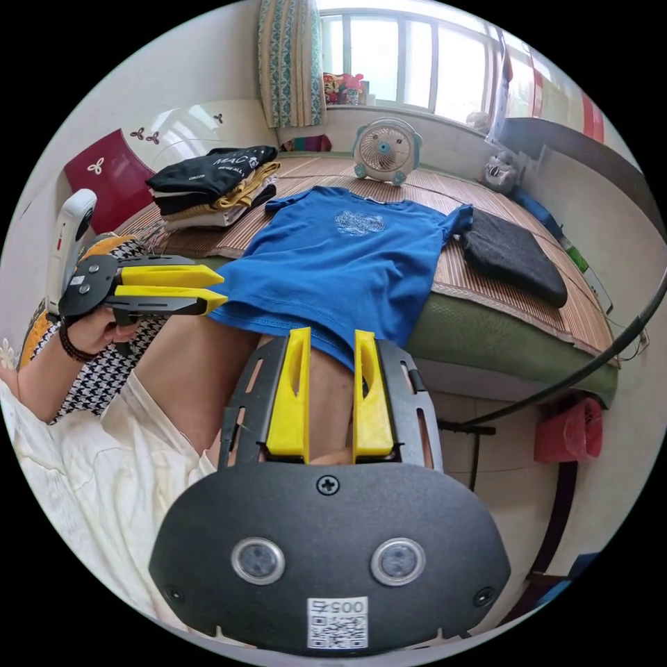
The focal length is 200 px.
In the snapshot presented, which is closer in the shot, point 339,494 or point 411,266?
point 339,494

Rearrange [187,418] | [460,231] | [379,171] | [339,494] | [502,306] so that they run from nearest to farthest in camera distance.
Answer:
[339,494] < [187,418] < [502,306] < [460,231] < [379,171]

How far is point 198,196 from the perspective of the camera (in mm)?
397

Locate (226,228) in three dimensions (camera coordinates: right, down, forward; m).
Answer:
(-0.395, -0.394, 0.574)

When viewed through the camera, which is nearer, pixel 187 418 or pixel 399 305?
pixel 187 418

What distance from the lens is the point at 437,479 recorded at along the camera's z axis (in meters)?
0.044

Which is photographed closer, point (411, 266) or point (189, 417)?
point (189, 417)

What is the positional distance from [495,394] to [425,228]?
845 mm

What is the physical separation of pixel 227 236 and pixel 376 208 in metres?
0.526

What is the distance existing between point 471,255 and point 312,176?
980mm

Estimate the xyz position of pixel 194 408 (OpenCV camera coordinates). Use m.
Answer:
(-0.231, 0.114, 0.255)

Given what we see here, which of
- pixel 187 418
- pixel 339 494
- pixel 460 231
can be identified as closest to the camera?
pixel 339 494

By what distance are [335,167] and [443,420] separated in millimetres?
1643

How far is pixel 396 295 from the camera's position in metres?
0.378

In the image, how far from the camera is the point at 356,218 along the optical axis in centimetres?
56.0

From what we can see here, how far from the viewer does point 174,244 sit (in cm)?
55.1

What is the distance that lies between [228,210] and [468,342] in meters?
0.792

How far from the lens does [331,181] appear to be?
31.42 inches

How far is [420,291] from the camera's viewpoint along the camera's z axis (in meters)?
0.385

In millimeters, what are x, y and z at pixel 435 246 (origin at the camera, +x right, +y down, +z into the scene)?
(269, -247, 455)

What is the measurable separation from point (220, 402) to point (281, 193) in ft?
2.883

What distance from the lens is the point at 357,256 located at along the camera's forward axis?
448 millimetres

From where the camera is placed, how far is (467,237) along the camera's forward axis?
0.423 meters
